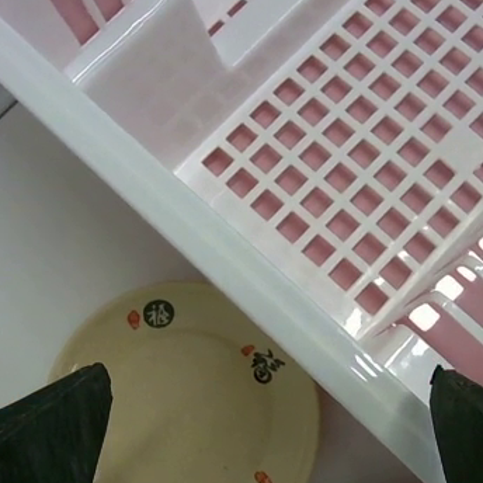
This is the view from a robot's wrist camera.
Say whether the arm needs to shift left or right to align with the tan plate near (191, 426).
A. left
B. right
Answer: A
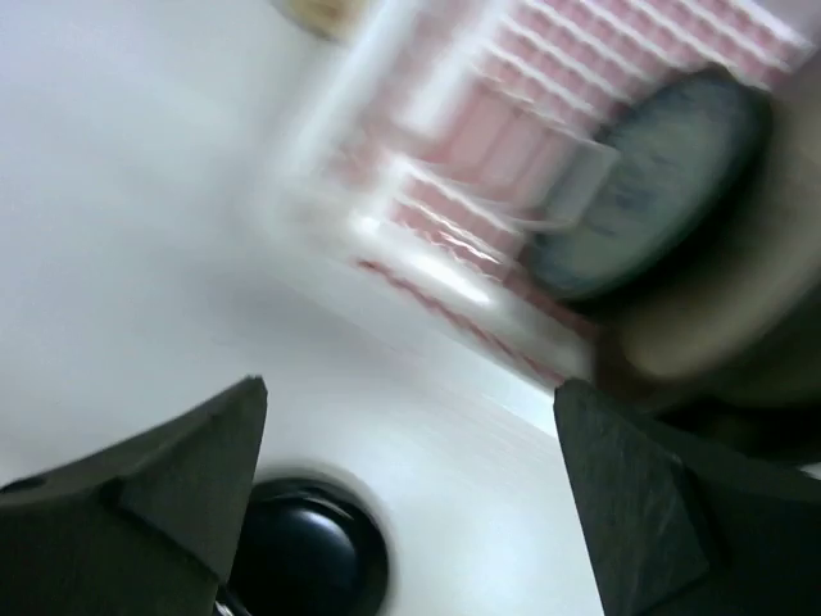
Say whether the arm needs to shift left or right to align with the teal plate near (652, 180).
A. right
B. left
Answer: A
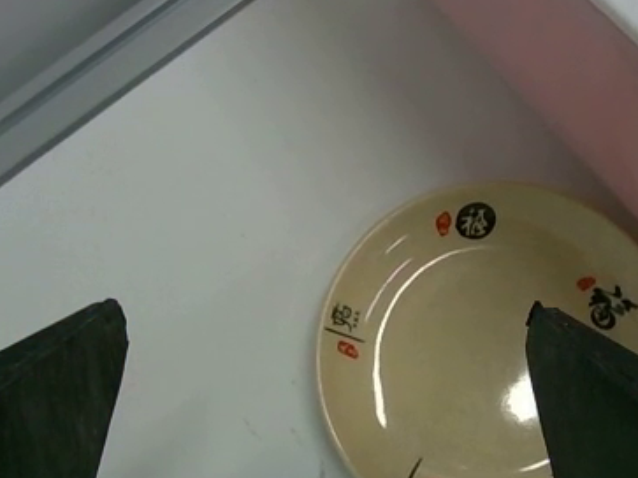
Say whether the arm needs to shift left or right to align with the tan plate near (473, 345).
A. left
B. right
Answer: B
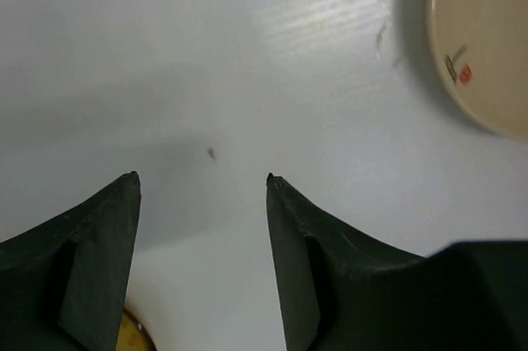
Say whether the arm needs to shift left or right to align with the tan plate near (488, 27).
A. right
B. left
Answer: A
